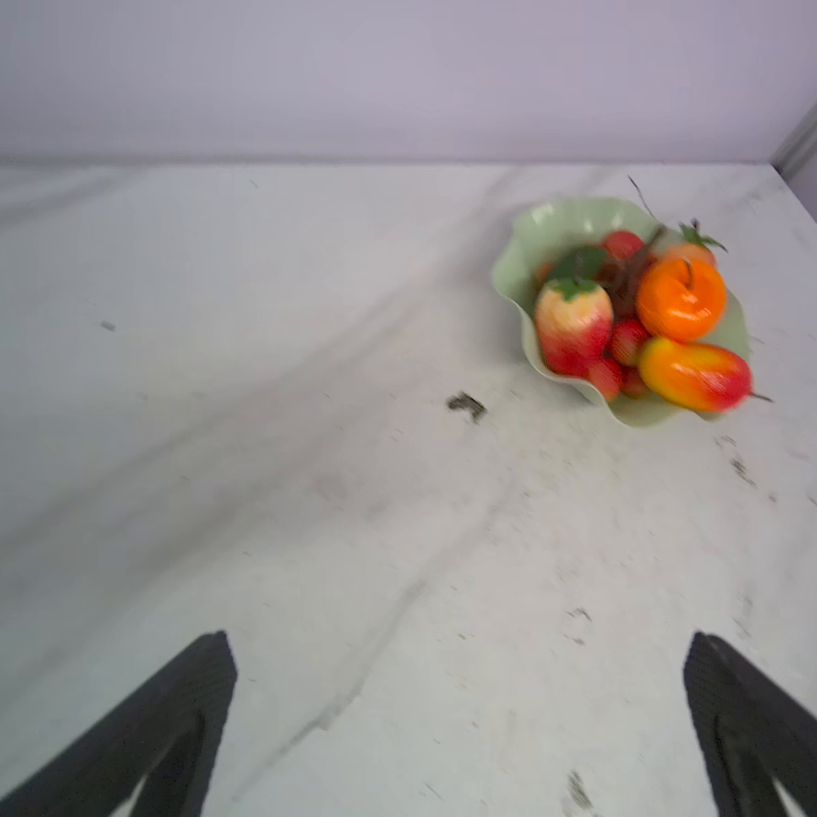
[request] How far must the end effector move forward until its tips are level with the pale green fruit bowl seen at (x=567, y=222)? Give it in mm. No need to be exact. Digits only.
[reply] 392
[request] How far must the end effector move forward until its tips are level with the strawberry seen at (x=572, y=313)? Give it in mm. No need to be exact. Digits only.
[reply] 260
[request] How much should the claw move across and up or down to aim at the pale green fruit bowl? Give it in mm. No need to be exact. Digits only. Count left and up as positive.
[reply] [-101, 35]
[request] Please check if the fingers are aligned to the strawberry seen at (x=572, y=313) within 30 millimetres. True or false?
[reply] False.
